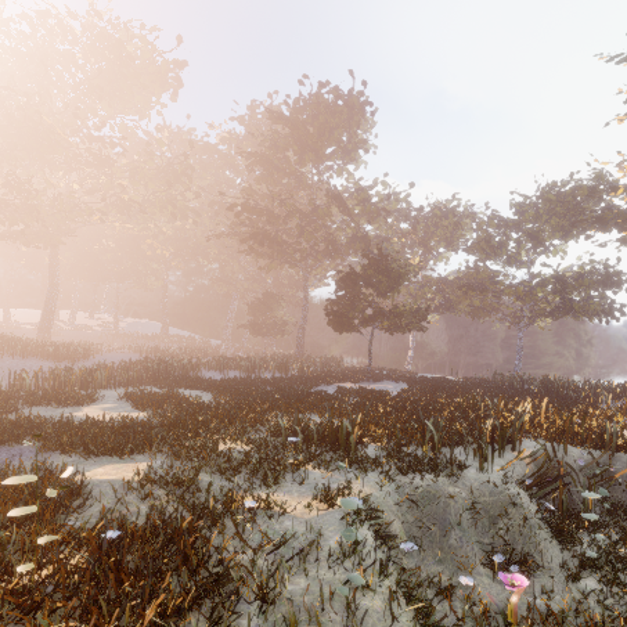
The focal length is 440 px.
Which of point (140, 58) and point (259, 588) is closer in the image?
point (259, 588)

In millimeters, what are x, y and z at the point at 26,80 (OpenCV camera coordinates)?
(-27022, -21825, 42844)

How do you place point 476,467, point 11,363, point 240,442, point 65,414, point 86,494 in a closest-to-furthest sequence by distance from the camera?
point 86,494 < point 476,467 < point 240,442 < point 65,414 < point 11,363

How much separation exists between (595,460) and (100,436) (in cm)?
1254

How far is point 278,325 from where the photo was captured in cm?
5179

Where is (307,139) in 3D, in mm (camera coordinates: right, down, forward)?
(-534, -16253, 42365)

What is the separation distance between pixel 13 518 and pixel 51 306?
48.7 m

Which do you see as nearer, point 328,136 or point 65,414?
point 65,414

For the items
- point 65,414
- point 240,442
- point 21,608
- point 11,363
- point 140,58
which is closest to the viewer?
point 21,608

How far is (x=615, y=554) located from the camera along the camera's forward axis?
8.05 m

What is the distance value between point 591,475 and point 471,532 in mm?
5972

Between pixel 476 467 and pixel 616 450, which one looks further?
pixel 616 450

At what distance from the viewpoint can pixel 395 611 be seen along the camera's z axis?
457 centimetres

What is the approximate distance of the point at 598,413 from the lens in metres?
18.6

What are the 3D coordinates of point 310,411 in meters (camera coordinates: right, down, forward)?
(-0.10, 3.55, 15.76)

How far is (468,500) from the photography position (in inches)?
341

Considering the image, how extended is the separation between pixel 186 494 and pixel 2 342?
3647 cm

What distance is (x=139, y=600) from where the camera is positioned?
4379 millimetres

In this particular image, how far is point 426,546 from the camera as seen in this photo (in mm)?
8139

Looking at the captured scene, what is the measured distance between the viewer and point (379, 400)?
62.8 feet

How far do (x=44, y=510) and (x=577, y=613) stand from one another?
8.06 metres

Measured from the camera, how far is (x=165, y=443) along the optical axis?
35.9 feet

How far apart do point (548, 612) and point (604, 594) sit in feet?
4.04
